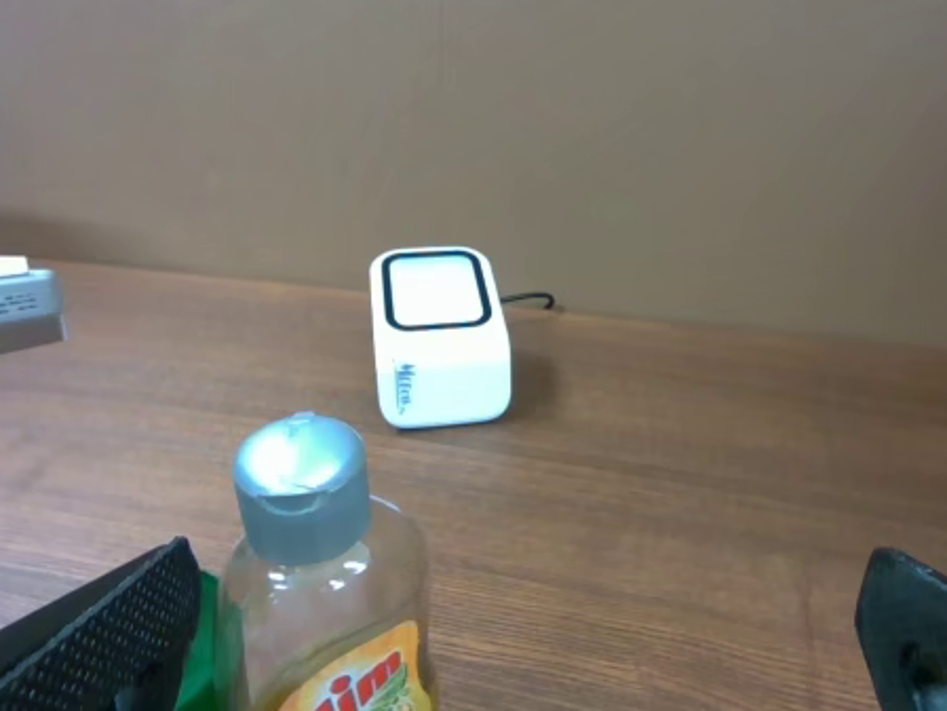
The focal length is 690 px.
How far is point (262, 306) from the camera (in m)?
0.651
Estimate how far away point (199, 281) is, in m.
0.702
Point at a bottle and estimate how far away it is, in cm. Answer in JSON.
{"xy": [321, 602], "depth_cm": 16.9}
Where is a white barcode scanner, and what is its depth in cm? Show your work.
Pixel: (439, 330)
Endpoints: (373, 341), (506, 331)
Apparent size = √((506 − 373)² + (341 − 331)²) = 133 px
Real size ≈ 9.0 cm
Distance from the camera = focal length × real size ÷ apparent size = 690 × 9.0 ÷ 133 = 46.7 cm
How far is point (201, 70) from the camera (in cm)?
63.1
